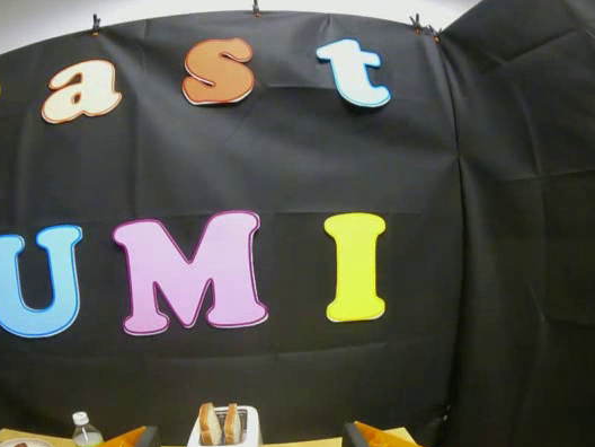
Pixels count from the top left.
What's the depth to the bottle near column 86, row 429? About 47.7 centimetres
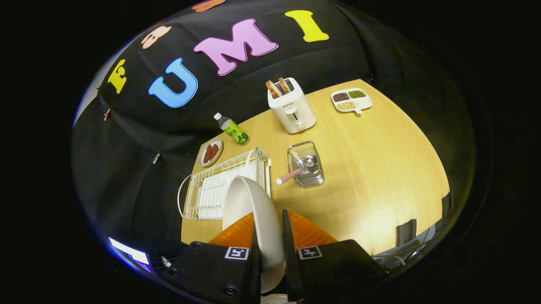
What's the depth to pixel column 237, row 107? About 71.3 centimetres
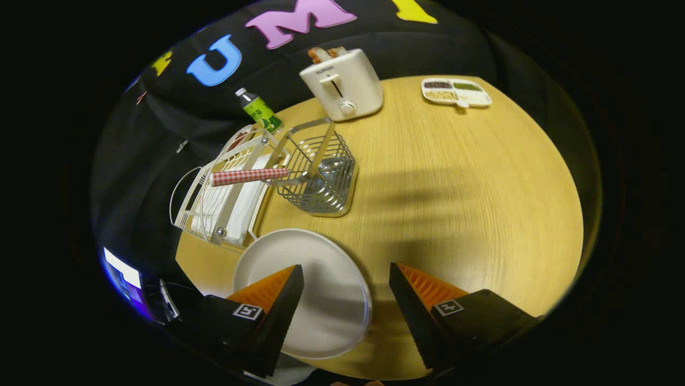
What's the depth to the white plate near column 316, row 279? About 18.5 centimetres
